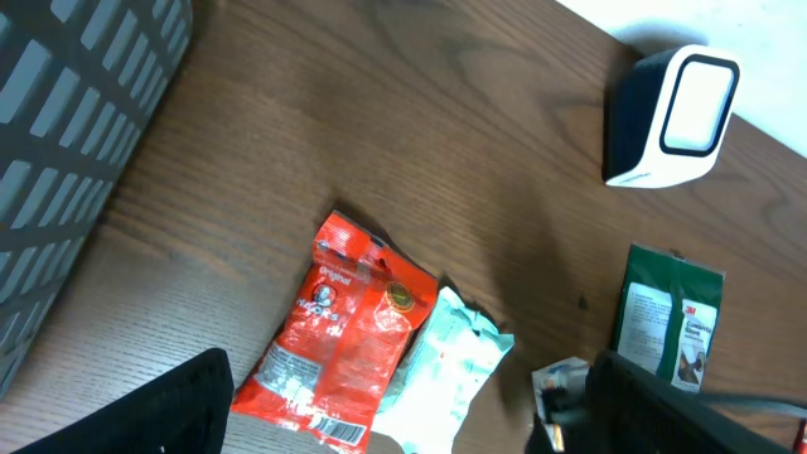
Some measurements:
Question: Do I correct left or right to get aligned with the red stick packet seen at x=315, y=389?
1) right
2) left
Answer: 2

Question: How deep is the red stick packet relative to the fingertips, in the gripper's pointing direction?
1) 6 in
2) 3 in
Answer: 1

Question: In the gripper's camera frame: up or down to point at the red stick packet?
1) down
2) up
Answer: 1

